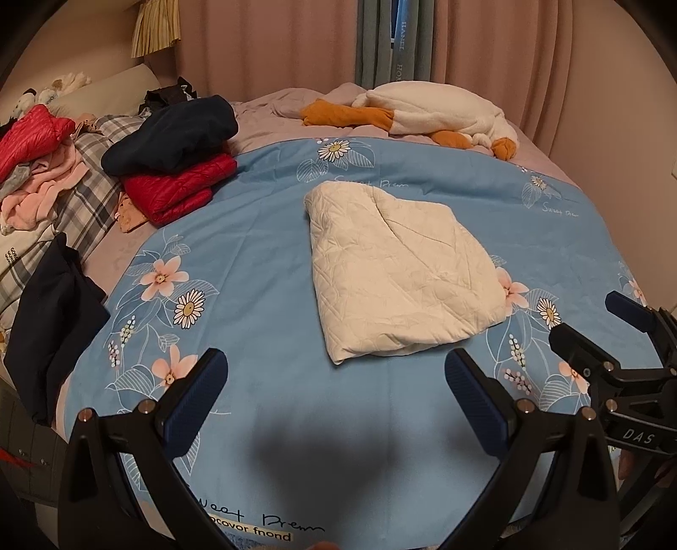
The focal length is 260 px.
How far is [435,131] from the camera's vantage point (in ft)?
2.20

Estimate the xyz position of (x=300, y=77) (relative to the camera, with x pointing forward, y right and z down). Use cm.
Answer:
(103.8, -20.3, -103.1)

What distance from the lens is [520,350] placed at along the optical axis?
12.19 inches

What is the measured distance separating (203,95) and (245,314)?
1.43m

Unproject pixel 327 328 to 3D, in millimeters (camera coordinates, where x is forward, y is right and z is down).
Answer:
(296, -14, 57)

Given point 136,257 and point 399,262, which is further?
point 136,257

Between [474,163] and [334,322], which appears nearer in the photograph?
[334,322]

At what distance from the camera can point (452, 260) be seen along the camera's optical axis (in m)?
0.34

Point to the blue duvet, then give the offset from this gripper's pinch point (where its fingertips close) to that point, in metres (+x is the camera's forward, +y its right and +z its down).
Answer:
(271, 262), offset (0.290, -0.113, -0.060)

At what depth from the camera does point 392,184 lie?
573 millimetres

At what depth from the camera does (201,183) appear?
51.3cm

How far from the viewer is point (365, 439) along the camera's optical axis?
0.802 ft

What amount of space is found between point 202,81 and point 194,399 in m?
1.60

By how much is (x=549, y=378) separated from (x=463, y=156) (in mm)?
547

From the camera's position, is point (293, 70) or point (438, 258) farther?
point (293, 70)

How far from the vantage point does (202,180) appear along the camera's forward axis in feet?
1.68

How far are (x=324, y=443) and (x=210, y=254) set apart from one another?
366 mm

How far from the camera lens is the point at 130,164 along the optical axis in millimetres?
429
